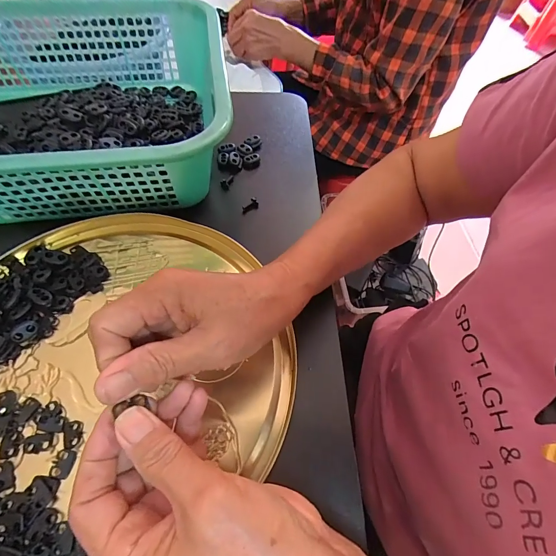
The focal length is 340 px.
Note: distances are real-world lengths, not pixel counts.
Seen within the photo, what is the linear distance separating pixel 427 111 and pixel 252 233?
1.806 feet

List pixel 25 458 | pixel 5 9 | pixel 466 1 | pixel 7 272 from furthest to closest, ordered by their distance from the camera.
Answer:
pixel 466 1, pixel 5 9, pixel 7 272, pixel 25 458

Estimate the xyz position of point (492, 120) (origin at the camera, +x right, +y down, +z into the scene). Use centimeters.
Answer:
(16.1, -11.7, 25.1)

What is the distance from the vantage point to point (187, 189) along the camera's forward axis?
337 mm

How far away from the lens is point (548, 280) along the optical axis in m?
0.177

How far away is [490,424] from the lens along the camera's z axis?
0.200m

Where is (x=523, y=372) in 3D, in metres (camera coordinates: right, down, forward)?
(0.137, 0.053, 0.187)

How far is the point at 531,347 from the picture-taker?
18.3 cm

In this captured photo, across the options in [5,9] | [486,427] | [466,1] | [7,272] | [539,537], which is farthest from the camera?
[466,1]

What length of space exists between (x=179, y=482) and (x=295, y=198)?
328mm

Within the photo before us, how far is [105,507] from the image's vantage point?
6.08 inches

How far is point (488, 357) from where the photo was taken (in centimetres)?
20.6

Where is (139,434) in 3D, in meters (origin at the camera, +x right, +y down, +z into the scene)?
(-0.069, 0.078, 0.167)

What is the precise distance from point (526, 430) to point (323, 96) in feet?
2.539

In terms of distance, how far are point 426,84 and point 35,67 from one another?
0.666 m

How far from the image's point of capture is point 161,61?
1.493 ft

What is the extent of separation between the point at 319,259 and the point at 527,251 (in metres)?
0.122

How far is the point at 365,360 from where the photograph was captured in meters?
0.418

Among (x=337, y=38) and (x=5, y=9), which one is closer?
(x=5, y=9)

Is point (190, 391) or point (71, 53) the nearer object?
point (190, 391)

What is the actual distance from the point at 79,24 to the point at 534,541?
0.631 m

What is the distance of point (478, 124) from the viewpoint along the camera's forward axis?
0.267 metres

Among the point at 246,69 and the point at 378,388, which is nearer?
the point at 378,388
